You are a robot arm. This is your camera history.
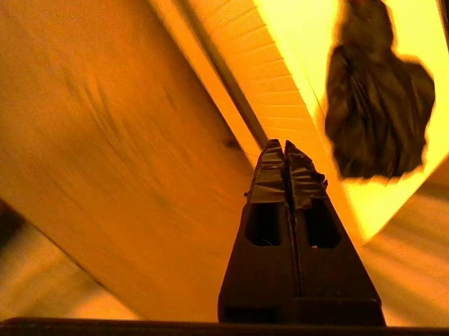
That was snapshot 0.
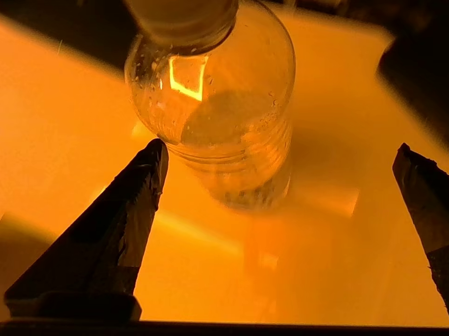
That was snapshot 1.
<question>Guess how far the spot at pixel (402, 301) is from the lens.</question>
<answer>It's roughly 19.5cm from the lens.</answer>
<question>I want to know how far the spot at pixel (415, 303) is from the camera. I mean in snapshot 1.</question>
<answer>Estimated at 19.2cm.</answer>
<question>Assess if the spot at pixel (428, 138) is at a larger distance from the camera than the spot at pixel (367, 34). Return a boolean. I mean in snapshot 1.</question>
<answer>False</answer>
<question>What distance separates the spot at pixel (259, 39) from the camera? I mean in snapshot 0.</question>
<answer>That's 36.4cm.</answer>
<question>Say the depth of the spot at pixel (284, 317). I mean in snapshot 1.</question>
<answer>I'd estimate 21.2cm.</answer>
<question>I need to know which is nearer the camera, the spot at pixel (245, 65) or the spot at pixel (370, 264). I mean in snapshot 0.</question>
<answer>The spot at pixel (245, 65) is nearer.</answer>
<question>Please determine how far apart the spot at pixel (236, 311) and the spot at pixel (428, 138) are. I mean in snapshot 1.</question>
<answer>~19.8cm</answer>
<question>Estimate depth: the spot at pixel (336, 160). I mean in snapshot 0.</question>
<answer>Somewhere near 40.8cm.</answer>
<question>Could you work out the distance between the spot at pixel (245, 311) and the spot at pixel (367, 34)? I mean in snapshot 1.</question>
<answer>Roughly 25.4cm.</answer>
